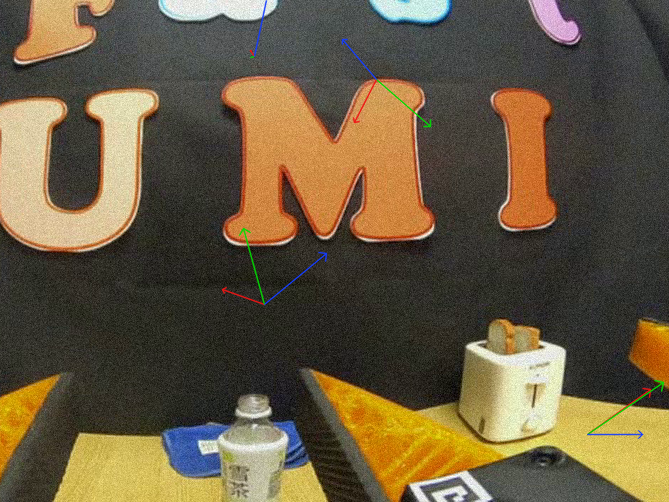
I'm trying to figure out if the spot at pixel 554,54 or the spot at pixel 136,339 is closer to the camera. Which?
the spot at pixel 136,339
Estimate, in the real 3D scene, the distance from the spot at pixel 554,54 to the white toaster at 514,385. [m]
about 0.795 m
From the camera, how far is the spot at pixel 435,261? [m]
about 0.780 m
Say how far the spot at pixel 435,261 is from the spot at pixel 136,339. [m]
about 0.513 m
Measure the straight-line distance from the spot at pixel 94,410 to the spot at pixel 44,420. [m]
about 0.665 m
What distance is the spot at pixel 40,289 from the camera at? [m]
about 0.607 m
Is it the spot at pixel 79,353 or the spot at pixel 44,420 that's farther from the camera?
the spot at pixel 79,353
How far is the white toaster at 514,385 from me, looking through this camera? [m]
about 0.626 m
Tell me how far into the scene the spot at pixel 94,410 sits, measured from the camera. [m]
about 0.640 m
